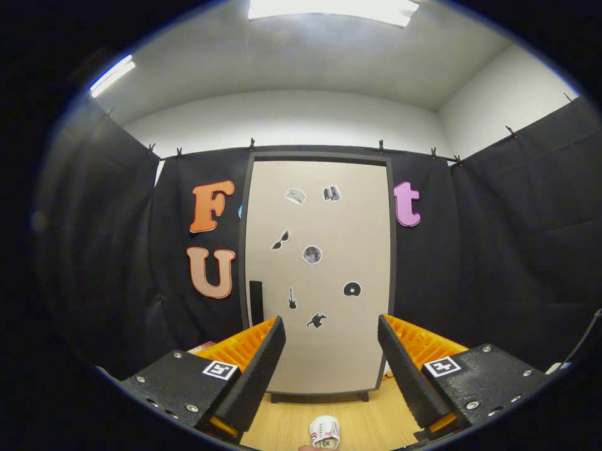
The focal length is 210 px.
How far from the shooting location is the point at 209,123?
1.23 metres

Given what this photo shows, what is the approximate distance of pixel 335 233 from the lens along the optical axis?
0.44 metres

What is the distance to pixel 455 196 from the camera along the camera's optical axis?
3.201 ft

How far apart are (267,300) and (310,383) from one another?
11.41 inches

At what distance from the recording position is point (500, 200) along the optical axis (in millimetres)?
676

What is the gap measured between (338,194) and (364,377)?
0.54 m

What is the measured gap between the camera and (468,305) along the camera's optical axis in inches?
30.86

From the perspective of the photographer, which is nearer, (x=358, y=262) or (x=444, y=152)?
(x=358, y=262)

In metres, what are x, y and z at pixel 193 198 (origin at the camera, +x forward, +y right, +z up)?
(1.037, -0.610, 0.174)

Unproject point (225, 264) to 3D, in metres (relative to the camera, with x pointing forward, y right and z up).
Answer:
(0.946, -0.376, -0.213)

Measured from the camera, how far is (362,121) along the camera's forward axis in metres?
1.30

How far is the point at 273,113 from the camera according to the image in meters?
1.28

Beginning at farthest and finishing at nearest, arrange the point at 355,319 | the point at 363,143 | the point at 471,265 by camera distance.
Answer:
the point at 363,143
the point at 471,265
the point at 355,319

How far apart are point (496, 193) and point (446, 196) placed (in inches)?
12.98

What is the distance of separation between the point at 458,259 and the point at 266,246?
1090 mm

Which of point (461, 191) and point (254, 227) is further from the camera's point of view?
point (461, 191)

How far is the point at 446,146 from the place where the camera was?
126.2cm

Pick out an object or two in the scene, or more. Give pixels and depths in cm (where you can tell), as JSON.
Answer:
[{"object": "wooden floor", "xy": [365, 426]}, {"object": "shoe cabinet", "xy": [318, 276], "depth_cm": 42.7}, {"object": "ceiling light", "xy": [332, 9]}]
